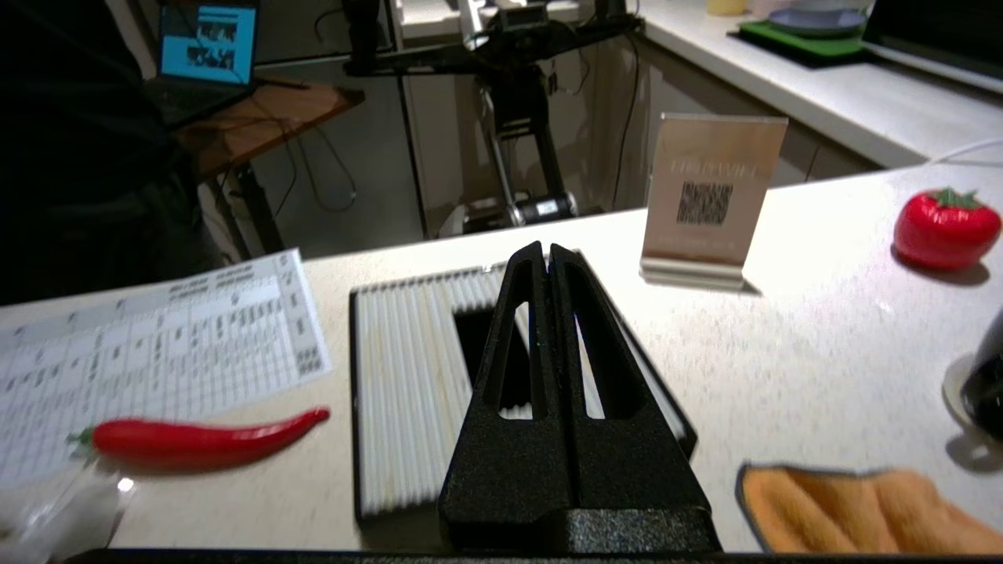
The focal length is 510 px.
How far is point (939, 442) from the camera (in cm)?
35.6
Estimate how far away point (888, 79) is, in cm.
90.4
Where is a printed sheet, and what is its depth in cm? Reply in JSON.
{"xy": [150, 329], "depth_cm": 47.5}
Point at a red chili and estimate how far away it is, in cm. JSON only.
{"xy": [197, 441], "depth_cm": 35.2}
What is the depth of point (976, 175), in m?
0.636
